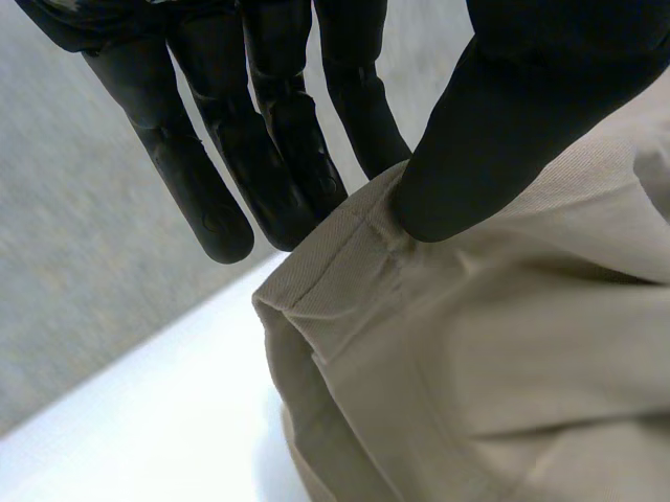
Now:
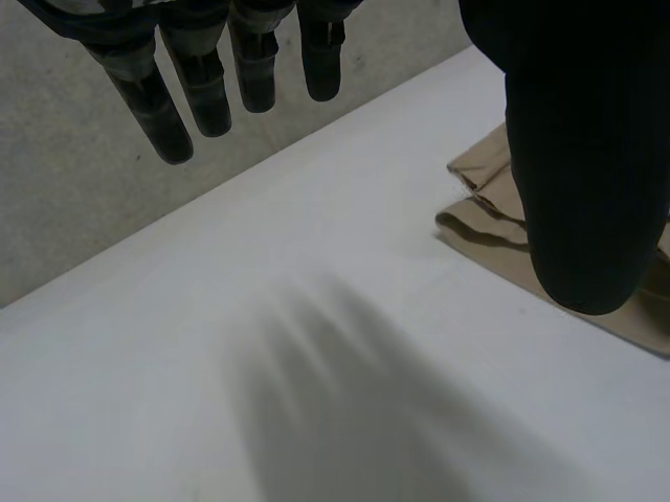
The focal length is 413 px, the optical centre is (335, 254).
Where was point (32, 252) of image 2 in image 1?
[24, 380]
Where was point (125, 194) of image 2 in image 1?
[126, 305]
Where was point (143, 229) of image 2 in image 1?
[147, 341]
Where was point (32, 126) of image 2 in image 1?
[27, 245]
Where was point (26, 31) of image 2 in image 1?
[23, 151]
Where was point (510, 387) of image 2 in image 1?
out of view
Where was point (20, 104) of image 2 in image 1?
[14, 224]
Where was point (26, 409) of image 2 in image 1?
out of view
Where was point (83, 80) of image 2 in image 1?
[81, 193]
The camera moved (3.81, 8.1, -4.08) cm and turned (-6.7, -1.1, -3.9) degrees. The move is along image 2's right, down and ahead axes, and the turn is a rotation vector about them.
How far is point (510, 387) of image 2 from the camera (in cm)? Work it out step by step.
Match in image 1: out of view, so can't triangulate
Depth ≈ 28.5 cm
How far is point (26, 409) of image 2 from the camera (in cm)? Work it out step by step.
Match in image 1: out of view, so can't triangulate
Depth ≈ 42.9 cm
